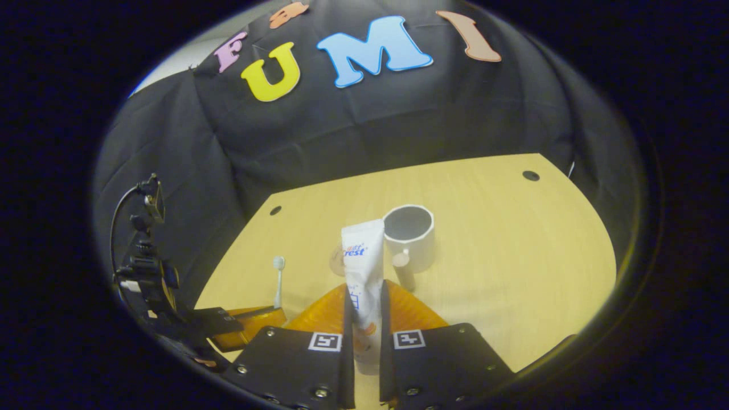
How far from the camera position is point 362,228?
5.53 inches

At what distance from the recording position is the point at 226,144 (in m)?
0.733

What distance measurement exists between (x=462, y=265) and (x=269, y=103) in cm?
93.1

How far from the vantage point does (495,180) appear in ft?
1.335

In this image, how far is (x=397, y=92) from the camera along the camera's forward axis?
0.491 m

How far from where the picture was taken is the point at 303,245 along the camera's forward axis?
1.418 ft

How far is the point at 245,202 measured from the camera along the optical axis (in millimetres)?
836

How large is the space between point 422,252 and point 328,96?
0.669m

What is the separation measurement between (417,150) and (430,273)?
0.507 metres

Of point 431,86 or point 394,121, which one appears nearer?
point 431,86

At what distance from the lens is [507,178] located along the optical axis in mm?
393

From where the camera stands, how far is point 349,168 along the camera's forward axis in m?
0.742

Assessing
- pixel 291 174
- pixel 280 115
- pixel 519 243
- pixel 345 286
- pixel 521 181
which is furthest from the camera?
pixel 291 174

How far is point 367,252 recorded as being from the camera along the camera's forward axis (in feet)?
0.427

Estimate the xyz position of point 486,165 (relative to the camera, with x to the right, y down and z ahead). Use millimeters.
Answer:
(384, -162, 475)

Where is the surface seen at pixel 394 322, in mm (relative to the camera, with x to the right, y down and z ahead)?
(17, 73, 86)

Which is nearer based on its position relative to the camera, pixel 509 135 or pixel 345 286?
pixel 345 286

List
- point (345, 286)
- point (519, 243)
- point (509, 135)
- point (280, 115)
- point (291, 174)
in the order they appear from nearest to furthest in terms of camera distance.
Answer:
1. point (345, 286)
2. point (519, 243)
3. point (509, 135)
4. point (280, 115)
5. point (291, 174)

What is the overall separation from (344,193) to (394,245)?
37.2 centimetres

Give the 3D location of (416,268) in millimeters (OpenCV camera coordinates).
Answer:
(82, 107, 277)

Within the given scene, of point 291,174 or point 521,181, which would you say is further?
point 291,174

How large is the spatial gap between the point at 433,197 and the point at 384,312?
38.7cm

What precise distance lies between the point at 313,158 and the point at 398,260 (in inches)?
26.75
